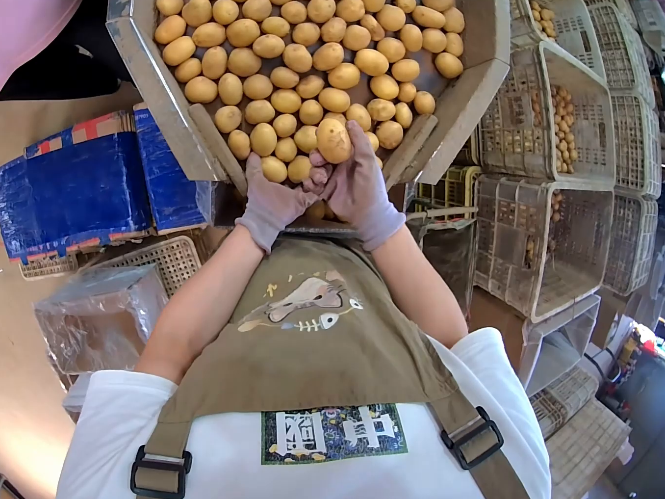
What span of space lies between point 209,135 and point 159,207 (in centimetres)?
51.4

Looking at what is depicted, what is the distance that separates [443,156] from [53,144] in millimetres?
1096

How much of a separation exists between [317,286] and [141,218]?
0.758 metres

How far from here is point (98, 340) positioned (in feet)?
2.352

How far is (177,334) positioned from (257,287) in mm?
125

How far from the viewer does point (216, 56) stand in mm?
348

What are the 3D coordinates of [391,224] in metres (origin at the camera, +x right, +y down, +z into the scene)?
(0.072, -0.029, 0.363)

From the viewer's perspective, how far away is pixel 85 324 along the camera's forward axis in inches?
29.61

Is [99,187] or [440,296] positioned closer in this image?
[440,296]

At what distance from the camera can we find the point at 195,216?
77.8cm

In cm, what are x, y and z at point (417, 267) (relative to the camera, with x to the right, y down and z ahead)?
(10.7, 2.2, 36.9)

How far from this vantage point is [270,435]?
6.91 inches

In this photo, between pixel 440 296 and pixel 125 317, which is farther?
pixel 125 317

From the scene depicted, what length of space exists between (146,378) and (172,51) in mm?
427

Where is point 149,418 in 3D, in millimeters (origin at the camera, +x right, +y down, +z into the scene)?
(-138, 135, 179)

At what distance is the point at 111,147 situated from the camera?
0.718 m

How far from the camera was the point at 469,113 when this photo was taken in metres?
0.405

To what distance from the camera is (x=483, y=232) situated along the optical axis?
0.870 metres

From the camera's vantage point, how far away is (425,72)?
458 millimetres

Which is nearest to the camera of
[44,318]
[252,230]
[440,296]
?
[440,296]

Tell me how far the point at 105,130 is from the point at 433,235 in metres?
1.079

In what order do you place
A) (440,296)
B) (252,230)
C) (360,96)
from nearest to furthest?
(440,296), (252,230), (360,96)
